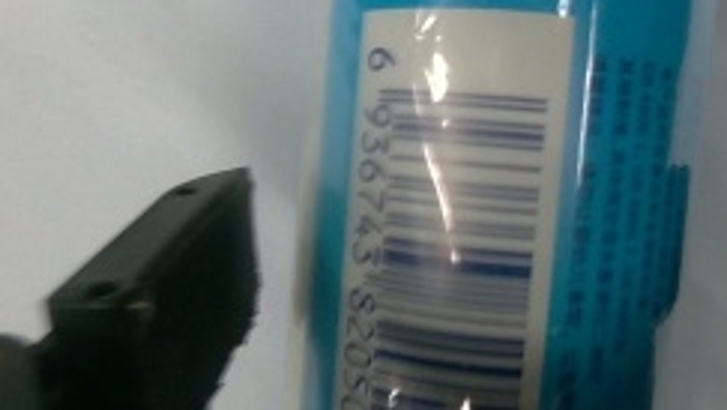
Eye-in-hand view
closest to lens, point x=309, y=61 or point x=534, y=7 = point x=534, y=7
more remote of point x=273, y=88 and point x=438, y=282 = point x=273, y=88
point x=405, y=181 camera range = 7 cm
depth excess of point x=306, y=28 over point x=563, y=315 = 6 cm
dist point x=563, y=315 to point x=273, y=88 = 8 cm
